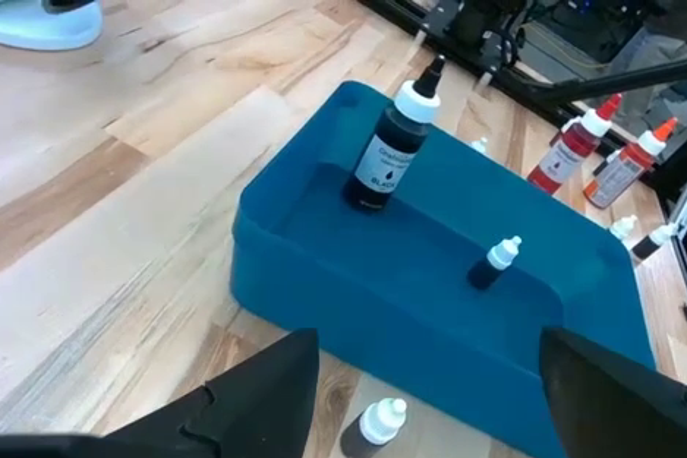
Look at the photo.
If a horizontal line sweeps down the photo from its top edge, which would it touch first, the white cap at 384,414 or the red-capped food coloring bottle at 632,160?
The red-capped food coloring bottle
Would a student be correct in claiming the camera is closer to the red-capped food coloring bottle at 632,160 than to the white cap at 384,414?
No
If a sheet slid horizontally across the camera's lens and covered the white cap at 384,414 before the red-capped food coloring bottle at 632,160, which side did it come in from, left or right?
Left
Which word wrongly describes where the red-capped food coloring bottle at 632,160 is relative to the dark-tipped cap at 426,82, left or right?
Left
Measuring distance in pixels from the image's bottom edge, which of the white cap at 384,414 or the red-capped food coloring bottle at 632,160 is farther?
The red-capped food coloring bottle
